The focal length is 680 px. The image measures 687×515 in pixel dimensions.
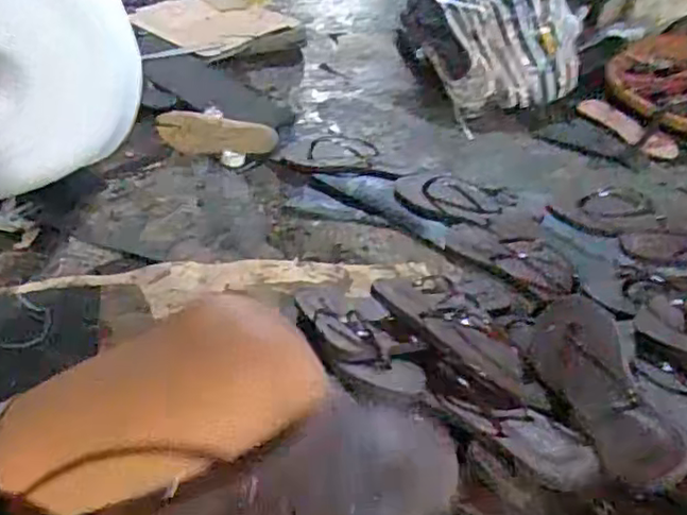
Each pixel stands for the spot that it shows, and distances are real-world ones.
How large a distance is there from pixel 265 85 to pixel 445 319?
866 mm

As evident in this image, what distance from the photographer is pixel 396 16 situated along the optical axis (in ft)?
5.265

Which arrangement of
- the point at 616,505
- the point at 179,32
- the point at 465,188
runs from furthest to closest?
the point at 179,32
the point at 465,188
the point at 616,505

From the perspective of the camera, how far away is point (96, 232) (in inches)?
42.88

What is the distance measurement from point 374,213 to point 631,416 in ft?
1.854

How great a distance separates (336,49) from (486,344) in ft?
3.714

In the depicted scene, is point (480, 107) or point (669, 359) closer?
point (669, 359)

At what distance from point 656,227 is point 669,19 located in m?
0.861

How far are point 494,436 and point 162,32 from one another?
129.9 cm

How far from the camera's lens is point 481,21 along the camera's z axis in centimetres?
148.4

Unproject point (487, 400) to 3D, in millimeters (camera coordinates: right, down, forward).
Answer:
(147, 148, 725)

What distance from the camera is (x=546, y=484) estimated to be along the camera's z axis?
66.3 centimetres

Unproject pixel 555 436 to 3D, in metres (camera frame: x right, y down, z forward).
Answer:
(0.203, 0.174, 0.684)

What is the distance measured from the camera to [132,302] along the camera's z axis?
96.7 cm

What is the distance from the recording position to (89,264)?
3.385ft

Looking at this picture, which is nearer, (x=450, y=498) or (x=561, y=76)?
(x=450, y=498)

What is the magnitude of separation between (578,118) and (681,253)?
492 millimetres

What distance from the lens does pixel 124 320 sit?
0.960 meters

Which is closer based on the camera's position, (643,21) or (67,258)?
(67,258)

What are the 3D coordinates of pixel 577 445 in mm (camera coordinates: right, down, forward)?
(220, 179, 674)

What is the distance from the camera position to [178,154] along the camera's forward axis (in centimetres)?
125.3

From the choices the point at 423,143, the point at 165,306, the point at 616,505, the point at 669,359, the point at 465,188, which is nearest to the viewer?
the point at 616,505

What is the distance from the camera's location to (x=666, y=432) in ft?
2.158
